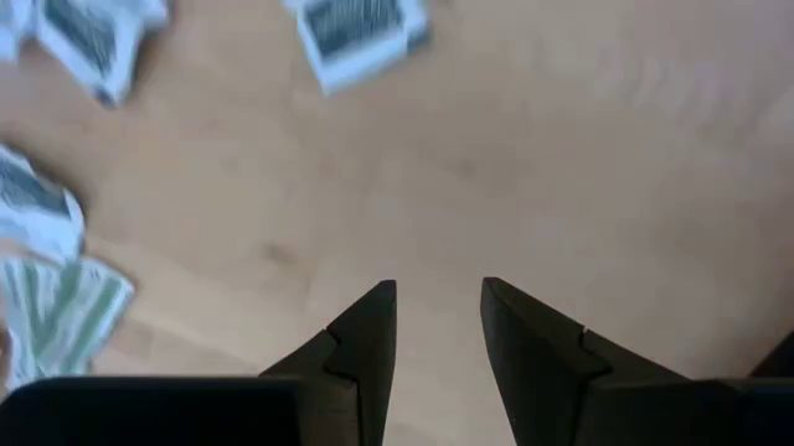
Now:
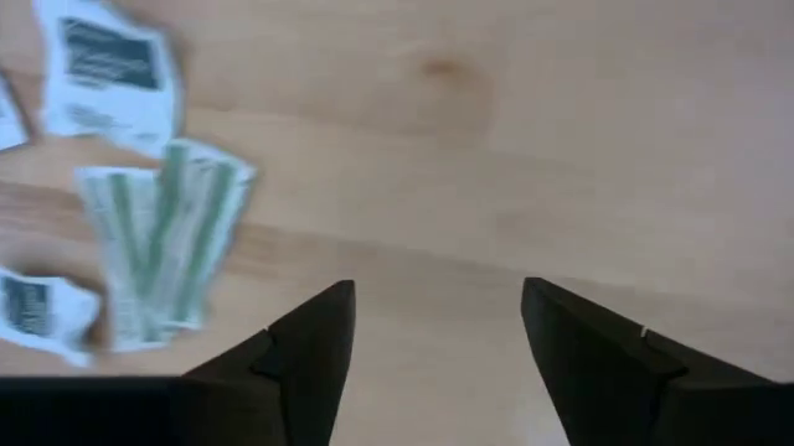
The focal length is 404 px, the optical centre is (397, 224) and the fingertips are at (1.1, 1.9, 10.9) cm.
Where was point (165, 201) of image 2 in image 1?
[65, 292]
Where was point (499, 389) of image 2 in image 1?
out of view
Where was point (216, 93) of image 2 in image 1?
[110, 232]
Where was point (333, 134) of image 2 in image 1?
[195, 277]
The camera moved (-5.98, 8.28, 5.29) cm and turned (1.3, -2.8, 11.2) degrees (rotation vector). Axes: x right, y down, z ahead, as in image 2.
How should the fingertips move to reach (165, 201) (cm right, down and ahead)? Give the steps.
In image 1: (65, 292)
Lens distortion: small
Corrected for the turn = (65, 292) rotated by (-1.3, 2.8, -11.2) degrees = (114, 358)
Parallax in y = 358 − 201 = 157 px
Pixels from centre = 358 − 224 = 134 px
Depth = (focal length × move down − pixels from centre × move ahead) / parallax = (404 × 8.28 − 134 × 5.29) / 157 = (3345.12 − 708.86) / 157 = 2636.26 / 157 = 16.8 cm
Right of the camera = (x − centre x) × depth / focal length = (165 − 397) × 16.8 / 404 = -9.6 cm
Down from the camera = (y − centre y) × depth / focal length = (201 − 224) × 16.8 / 404 = -1.0 cm
Offset = (right, down, depth) − fingertips = (-9.6, -1.0, 16.8) − (1.1, 1.9, 10.9) = (-10.7, -2.9, 5.9) cm
Between the fingers? no
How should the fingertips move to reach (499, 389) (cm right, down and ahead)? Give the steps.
In image 1: out of view, so can't triangulate
Estimated depth ≈ 18.9 cm
Right of the camera = (x − centre x) × depth / focal length = (499 − 397) × 18.9 / 404 = 4.8 cm
Down from the camera = (y − centre y) × depth / focal length = (389 − 224) × 18.9 / 404 = 7.7 cm
Offset = (right, down, depth) − fingertips = (4.8, 7.7, 18.9) − (1.1, 1.9, 10.9) = (3.7, 5.8, 8.0) cm
Between the fingers? no
